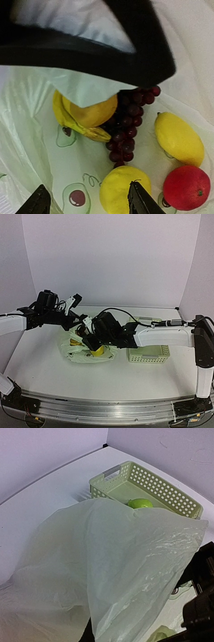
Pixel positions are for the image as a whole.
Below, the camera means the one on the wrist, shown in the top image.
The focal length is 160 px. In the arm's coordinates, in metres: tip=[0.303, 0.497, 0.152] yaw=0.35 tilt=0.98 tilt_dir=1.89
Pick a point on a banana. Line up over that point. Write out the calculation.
Banana: pixel (65, 118)
Going straight down, the gripper lands at: (84, 193)
Error right in the image: about -0.027 m
Error up in the image: about 0.106 m
Image right, in the arm's axes = (cos(yaw), sin(yaw)) = (cos(0.35), sin(0.35)) = (0.939, 0.343)
Image up, in the arm's axes = (-sin(yaw), cos(yaw)) = (-0.343, 0.939)
Move = error right * image right + error up * image up = -0.027 * (0.939, 0.343) + 0.106 * (-0.343, 0.939) = (-0.062, 0.090) m
Target = tip + move = (0.303, 0.497) + (-0.062, 0.090) = (0.241, 0.587) m
Distance to move = sqrt((-0.062)^2 + 0.090^2) = 0.109 m
Lined up already (within 0.02 m)? 0.109 >= 0.02, so no
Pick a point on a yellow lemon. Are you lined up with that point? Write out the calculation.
Yellow lemon: pixel (116, 190)
Going straight down, the gripper lands at: (84, 193)
Error right in the image: about 0.038 m
Error up in the image: about 0.001 m
Image right, in the arm's axes = (cos(yaw), sin(yaw)) = (cos(0.35), sin(0.35)) = (0.939, 0.343)
Image up, in the arm's axes = (-sin(yaw), cos(yaw)) = (-0.343, 0.939)
Move = error right * image right + error up * image up = 0.038 * (0.939, 0.343) + 0.001 * (-0.343, 0.939) = (0.035, 0.014) m
Target = tip + move = (0.303, 0.497) + (0.035, 0.014) = (0.338, 0.511) m
Distance to move = sqrt(0.035^2 + 0.014^2) = 0.038 m
Lined up (within 0.02 m)? 0.038 >= 0.02, so no
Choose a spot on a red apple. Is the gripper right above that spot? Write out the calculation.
Red apple: pixel (187, 187)
Going straight down, the gripper lands at: (84, 193)
Error right in the image: about 0.146 m
Error up in the image: about -0.009 m (as if seen from straight overhead; perspective puts the point's pixel above the landing spot)
Image right, in the arm's axes = (cos(yaw), sin(yaw)) = (cos(0.35), sin(0.35)) = (0.939, 0.343)
Image up, in the arm's axes = (-sin(yaw), cos(yaw)) = (-0.343, 0.939)
Move = error right * image right + error up * image up = 0.146 * (0.939, 0.343) + (-0.009) * (-0.343, 0.939) = (0.140, 0.042) m
Target = tip + move = (0.303, 0.497) + (0.140, 0.042) = (0.443, 0.539) m
Distance to move = sqrt(0.140^2 + 0.042^2) = 0.146 m
Lined up (within 0.02 m)? 0.146 >= 0.02, so no
